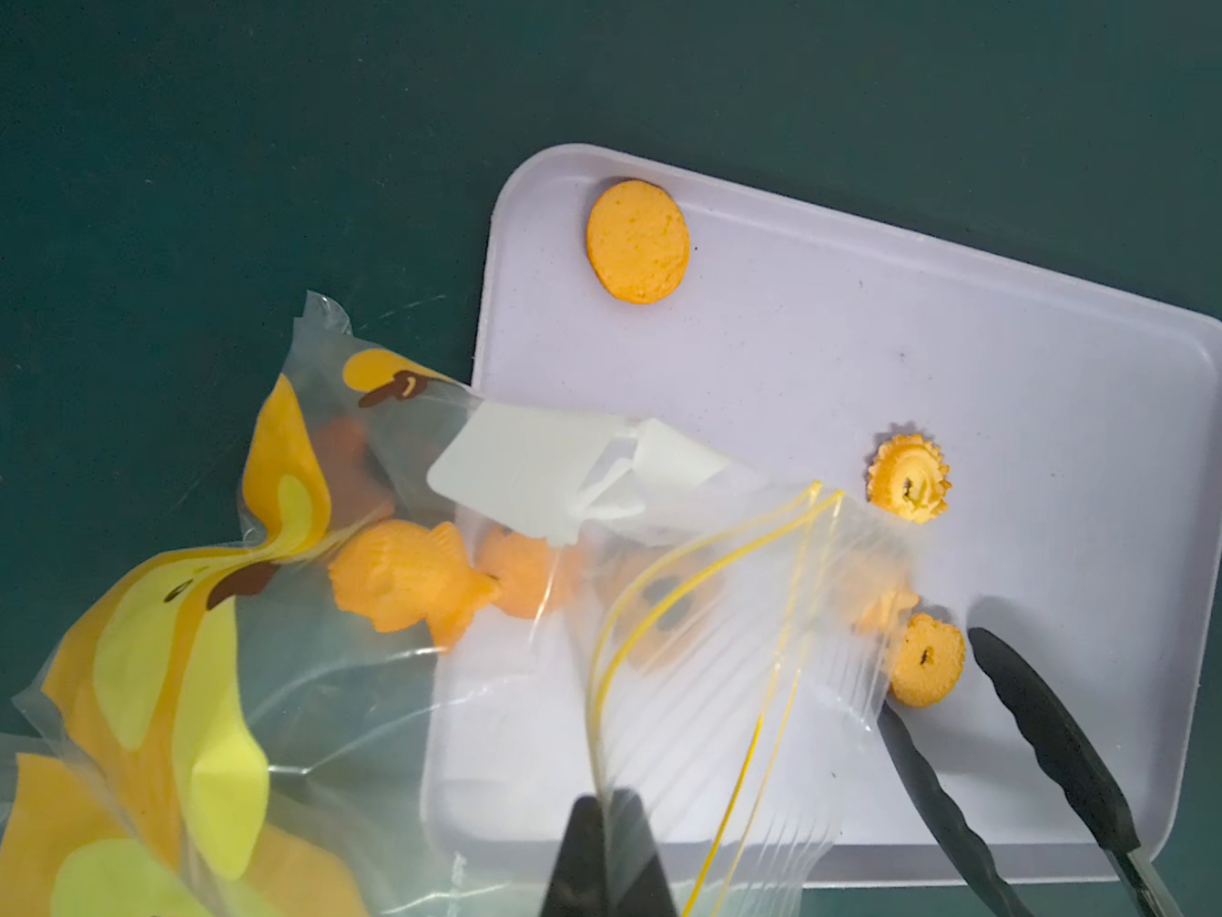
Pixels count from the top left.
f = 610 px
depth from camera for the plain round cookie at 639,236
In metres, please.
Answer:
0.236 metres
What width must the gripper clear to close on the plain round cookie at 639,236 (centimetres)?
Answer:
4.1 centimetres
